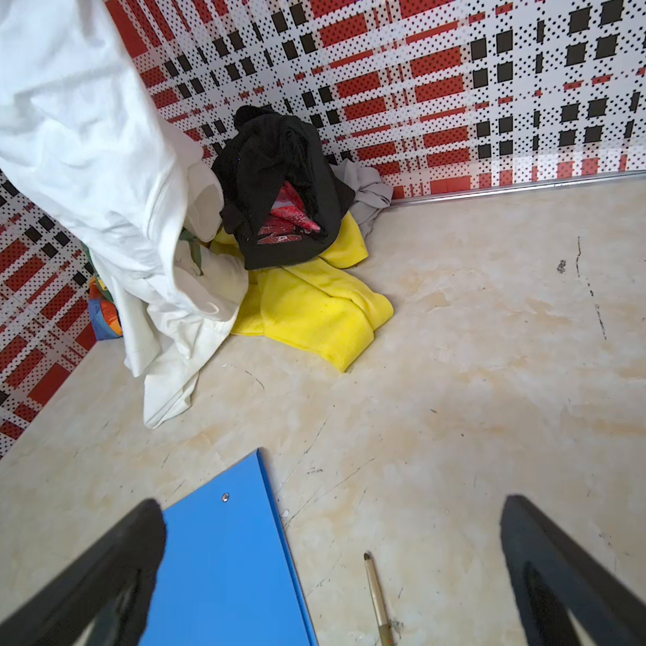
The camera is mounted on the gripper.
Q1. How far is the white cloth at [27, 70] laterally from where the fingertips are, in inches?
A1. 8.7 inches left

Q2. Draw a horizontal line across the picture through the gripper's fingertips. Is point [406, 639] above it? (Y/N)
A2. N

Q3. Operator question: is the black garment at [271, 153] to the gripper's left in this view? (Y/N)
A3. Y

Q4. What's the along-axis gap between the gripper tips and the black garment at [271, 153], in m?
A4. 0.438 meters

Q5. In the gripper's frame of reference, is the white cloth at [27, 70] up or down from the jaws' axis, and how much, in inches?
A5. 4.6 inches up

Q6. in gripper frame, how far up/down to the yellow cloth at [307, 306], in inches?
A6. 4.4 inches down

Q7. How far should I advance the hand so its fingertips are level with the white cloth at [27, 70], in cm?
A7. 25.1 centimeters

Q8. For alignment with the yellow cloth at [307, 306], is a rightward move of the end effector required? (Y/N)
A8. N

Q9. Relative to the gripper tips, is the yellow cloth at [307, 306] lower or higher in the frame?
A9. higher

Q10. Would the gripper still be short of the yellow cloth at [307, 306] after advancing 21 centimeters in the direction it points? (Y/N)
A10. Y

